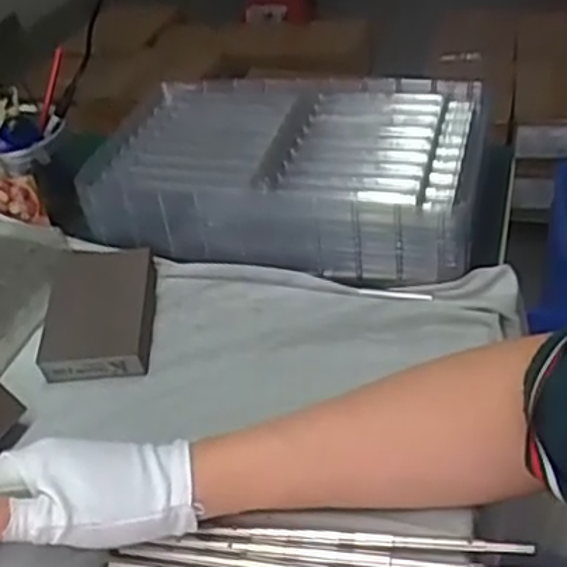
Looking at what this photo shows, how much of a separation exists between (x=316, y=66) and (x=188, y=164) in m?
1.337

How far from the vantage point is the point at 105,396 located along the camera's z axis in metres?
0.539

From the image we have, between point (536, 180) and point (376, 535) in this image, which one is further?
point (536, 180)

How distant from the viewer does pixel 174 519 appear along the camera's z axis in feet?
1.343

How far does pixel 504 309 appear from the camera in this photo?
55.1 centimetres

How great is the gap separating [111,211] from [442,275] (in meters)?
0.239

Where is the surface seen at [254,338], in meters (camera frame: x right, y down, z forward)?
(-0.019, 0.037, 0.556)

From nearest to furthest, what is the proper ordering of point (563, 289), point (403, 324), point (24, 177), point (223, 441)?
point (223, 441) → point (403, 324) → point (24, 177) → point (563, 289)

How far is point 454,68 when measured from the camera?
208.5 centimetres

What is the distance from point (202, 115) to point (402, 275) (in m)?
0.210

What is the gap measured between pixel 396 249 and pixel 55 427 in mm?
253

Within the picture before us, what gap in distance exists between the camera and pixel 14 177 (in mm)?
626

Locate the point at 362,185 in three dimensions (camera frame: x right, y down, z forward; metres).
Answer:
(0.053, -0.065, 0.557)

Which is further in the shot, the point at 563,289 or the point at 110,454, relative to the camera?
the point at 563,289

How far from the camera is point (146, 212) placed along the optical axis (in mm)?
589

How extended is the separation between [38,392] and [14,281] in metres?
0.108

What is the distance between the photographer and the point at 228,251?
606 mm

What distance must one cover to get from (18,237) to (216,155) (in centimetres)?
16.3

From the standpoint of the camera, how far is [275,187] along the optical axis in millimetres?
570

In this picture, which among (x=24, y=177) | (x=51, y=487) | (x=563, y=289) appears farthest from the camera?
(x=563, y=289)

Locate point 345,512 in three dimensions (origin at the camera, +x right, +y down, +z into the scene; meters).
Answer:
(0.033, 0.121, 0.435)

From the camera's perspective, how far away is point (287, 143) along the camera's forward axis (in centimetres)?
61.7
